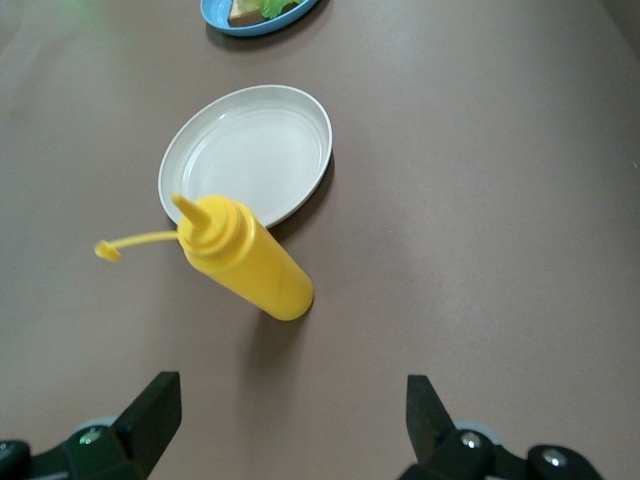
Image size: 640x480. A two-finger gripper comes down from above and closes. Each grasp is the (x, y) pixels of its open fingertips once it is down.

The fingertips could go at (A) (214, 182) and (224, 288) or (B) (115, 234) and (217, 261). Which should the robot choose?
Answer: A

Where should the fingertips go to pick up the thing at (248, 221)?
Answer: [[177, 274], [256, 196]]

